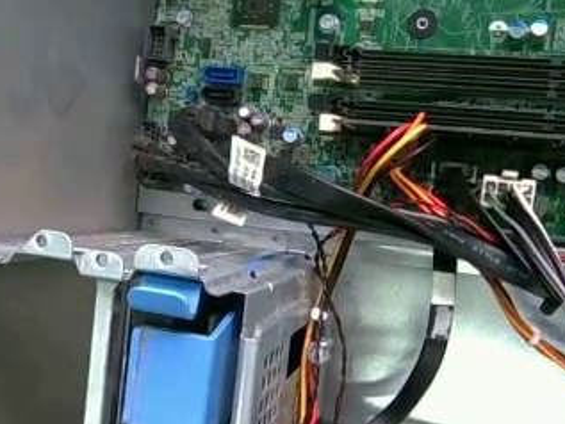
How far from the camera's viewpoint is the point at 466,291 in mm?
312

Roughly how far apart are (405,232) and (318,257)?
0.123 ft

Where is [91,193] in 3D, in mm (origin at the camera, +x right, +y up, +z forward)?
(-79, 8, 289)

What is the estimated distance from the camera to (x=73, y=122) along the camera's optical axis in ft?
0.884

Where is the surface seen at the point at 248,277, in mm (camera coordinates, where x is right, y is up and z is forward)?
(-10, -19, 202)

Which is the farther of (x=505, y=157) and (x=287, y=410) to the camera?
(x=505, y=157)

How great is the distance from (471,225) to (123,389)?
0.420ft

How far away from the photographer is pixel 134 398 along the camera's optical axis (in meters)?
0.176

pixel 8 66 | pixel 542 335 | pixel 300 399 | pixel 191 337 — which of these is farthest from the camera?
pixel 542 335

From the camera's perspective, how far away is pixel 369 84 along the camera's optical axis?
297 mm

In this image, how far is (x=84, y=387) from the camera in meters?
0.305

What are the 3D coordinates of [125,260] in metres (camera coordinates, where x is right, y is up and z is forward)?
(-0.040, -0.013, 0.178)

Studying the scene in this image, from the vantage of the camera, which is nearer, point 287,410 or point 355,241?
point 287,410

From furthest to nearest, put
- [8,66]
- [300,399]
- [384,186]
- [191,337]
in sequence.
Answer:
[384,186] > [300,399] > [8,66] > [191,337]

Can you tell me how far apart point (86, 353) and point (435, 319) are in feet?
0.495

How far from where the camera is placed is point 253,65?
1.030 feet

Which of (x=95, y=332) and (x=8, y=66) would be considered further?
(x=8, y=66)

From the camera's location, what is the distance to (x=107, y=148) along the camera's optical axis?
0.980 ft

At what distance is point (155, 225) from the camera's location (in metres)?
0.336

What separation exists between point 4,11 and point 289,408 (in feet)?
0.534

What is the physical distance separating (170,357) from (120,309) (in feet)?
0.067

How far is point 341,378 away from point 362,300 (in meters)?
0.036

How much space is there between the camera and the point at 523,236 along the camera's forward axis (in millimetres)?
238
